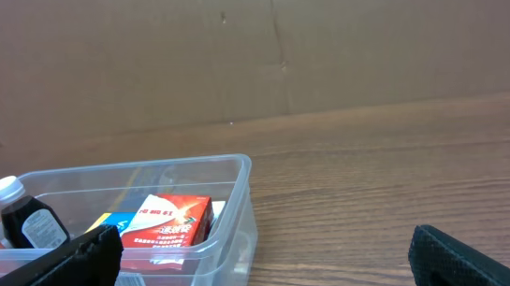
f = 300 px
To center on the container @ x=86, y=192, the arm must translate left.
The side of the gripper that the dark bottle is on is the left.
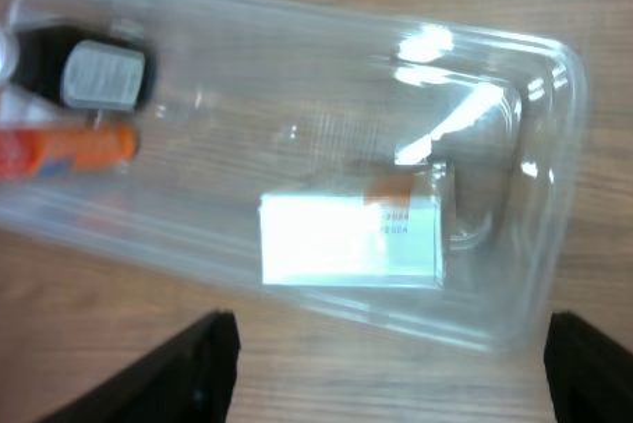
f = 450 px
To center on the container @ x=307, y=90, the arm must translate left.
The side of the gripper that the dark bottle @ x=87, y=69 is on is the left.
